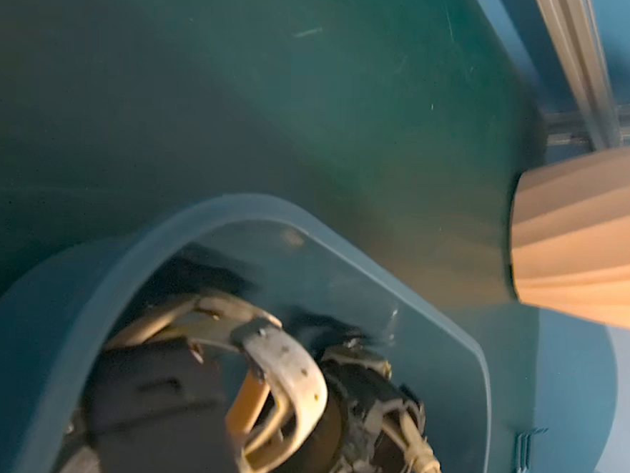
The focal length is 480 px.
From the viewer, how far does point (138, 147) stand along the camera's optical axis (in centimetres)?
15.8

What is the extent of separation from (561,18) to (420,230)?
0.184 m

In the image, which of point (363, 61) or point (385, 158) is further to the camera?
point (385, 158)

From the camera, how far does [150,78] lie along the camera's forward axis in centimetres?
16.0

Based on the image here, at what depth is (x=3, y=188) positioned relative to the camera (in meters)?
0.130

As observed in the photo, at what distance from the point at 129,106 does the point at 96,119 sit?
0.011m

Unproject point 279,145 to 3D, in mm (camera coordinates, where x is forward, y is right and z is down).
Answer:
(209, -14, -36)

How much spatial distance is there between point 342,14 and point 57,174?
15.9cm

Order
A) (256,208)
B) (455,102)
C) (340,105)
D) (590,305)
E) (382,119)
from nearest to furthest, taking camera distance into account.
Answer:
(256,208) → (340,105) → (382,119) → (455,102) → (590,305)

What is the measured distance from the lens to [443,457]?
26.0 centimetres

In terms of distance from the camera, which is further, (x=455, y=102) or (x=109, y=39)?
(x=455, y=102)

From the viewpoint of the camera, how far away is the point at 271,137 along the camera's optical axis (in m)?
0.205

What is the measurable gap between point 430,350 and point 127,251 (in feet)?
0.549

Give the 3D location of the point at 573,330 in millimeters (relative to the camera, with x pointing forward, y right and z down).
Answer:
(648, 374, 128)

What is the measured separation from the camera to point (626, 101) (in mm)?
570

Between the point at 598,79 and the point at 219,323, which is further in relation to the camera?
the point at 598,79

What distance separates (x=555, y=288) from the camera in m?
0.470

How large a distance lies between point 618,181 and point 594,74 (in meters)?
0.099

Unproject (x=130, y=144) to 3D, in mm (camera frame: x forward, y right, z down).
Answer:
(156, -55, -26)

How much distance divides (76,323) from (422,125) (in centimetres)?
27.2

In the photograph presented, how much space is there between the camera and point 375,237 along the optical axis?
27.5cm

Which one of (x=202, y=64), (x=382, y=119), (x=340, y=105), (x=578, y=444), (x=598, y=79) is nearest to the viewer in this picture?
(x=202, y=64)

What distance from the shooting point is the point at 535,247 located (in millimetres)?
468
